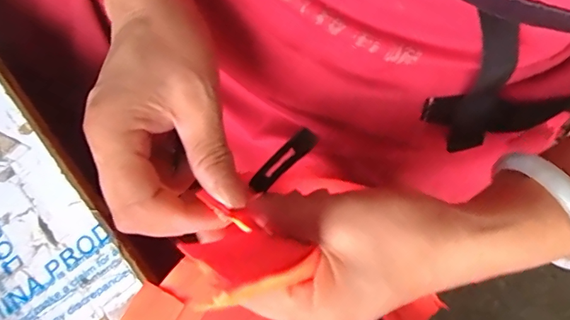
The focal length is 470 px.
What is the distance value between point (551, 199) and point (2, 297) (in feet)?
1.123

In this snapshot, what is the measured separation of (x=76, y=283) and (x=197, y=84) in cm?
17.8

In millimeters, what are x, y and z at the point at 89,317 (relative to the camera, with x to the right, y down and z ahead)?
(-130, 105, 315)

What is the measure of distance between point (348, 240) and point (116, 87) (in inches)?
5.20

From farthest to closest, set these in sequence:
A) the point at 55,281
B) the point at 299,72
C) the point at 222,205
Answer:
the point at 55,281 → the point at 299,72 → the point at 222,205

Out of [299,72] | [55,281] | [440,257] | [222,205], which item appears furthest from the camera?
[55,281]

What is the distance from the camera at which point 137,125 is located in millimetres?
226

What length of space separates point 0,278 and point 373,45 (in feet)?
0.948

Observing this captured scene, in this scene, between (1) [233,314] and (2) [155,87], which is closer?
(2) [155,87]

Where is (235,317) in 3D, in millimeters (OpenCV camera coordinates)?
(-32, 102, 304)

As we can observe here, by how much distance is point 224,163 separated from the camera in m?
0.241

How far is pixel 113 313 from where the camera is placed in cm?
31.4

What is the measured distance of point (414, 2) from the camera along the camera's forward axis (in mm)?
236

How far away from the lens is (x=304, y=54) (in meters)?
0.275

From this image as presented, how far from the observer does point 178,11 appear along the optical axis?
241 millimetres

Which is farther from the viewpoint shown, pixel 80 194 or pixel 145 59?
pixel 80 194

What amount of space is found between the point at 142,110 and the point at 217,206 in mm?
60

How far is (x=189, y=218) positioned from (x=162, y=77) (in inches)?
2.75

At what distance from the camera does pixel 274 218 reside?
0.245 metres

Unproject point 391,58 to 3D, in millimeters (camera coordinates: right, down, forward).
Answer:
(59, -57, 262)

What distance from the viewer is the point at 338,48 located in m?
0.265

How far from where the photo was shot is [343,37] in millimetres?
258

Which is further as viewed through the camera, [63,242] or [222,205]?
[63,242]
